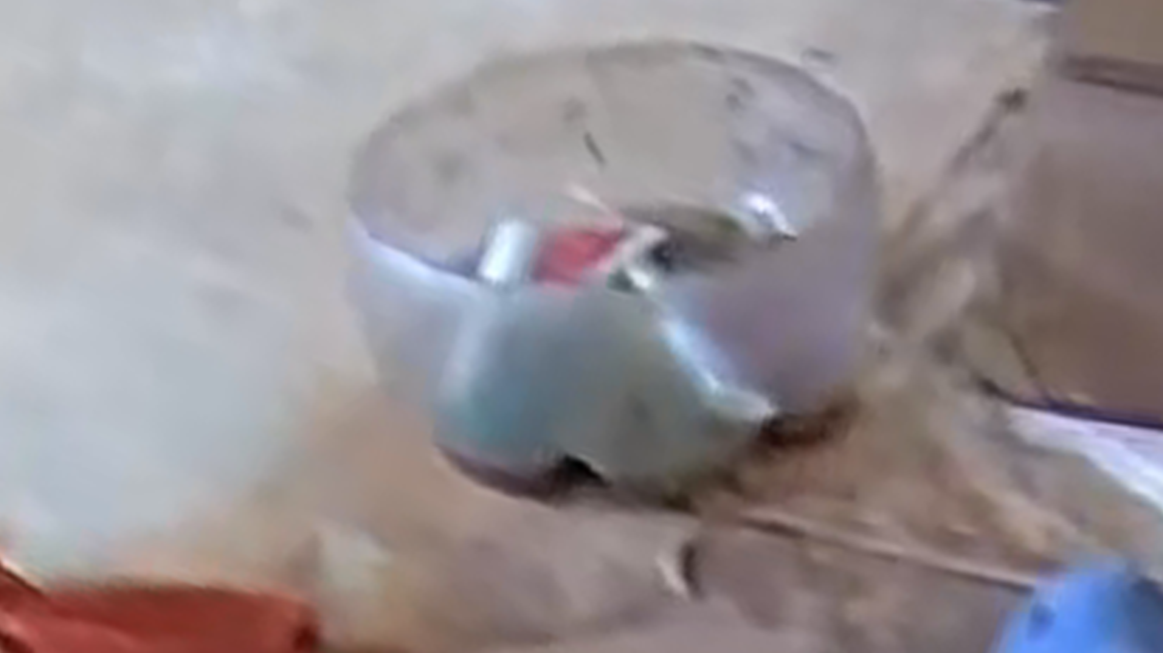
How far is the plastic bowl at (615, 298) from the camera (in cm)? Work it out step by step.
Edges: (349, 268), (880, 268)
True size ≈ 25.4 cm
Size in pixels = 880 − 349 = 531 px
Focal length ≈ 2240 px
Distance = focal length × true size / size in pixels = 2240 × 25.4 / 531 = 107.1 cm
